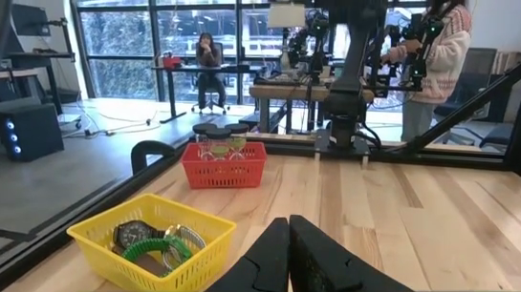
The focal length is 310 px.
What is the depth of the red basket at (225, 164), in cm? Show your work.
True size ~ 13.8 cm
Edge pixels: (184, 166), (263, 164)
Size in the image = sqrt((263 - 184)**2 + (166 - 164)**2) = 79 px
Distance = focal length * true size / size in the image = 310 * 13.8 / 79 = 54.2 cm
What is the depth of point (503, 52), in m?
3.691
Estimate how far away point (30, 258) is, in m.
0.356
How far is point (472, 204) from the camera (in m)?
0.512
